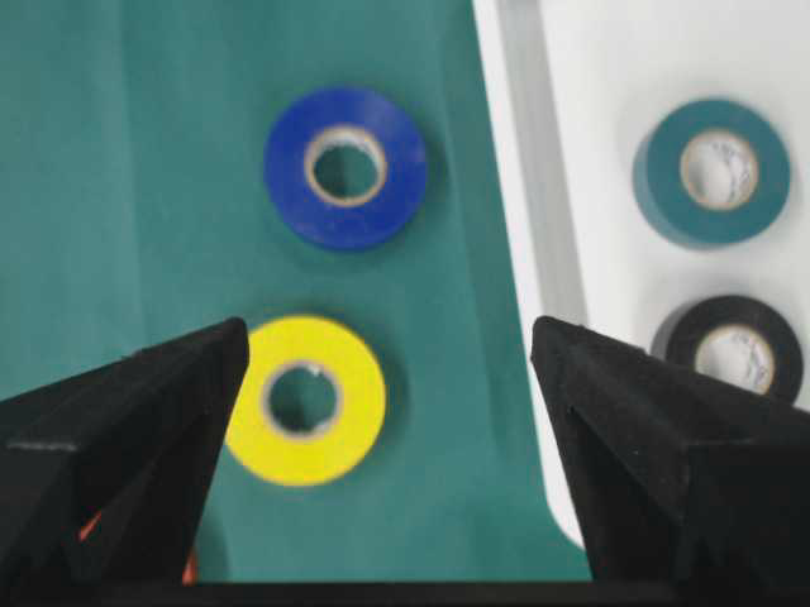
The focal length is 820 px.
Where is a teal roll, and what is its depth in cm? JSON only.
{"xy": [713, 167], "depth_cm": 38.3}
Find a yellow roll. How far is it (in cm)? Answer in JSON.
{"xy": [310, 342], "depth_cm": 36.1}
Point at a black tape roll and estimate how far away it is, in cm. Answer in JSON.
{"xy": [738, 321], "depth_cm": 37.0}
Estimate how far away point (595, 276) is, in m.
0.389
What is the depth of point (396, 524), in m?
0.372
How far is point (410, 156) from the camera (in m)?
0.368
